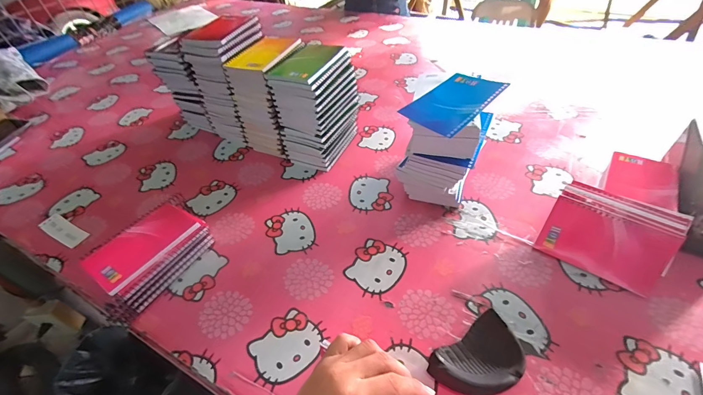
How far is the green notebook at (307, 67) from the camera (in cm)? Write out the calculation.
Endpoints: (266, 78), (347, 50)
Physical size ≈ 14.2 cm
Size in the image = √((347 - 266)² + (78 - 50)²) = 86 px
Focal length ≈ 330 px
Distance = focal length × physical size / size in the image = 330 × 14.2 / 86 = 54.5 cm
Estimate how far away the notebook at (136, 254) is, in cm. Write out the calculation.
Endpoints: (94, 281), (188, 212)
Physical size ≈ 15.9 cm
Size in the image = √((188 - 94)² + (281 - 212)²) = 117 px
Distance = focal length × physical size / size in the image = 330 × 15.9 / 117 = 44.8 cm
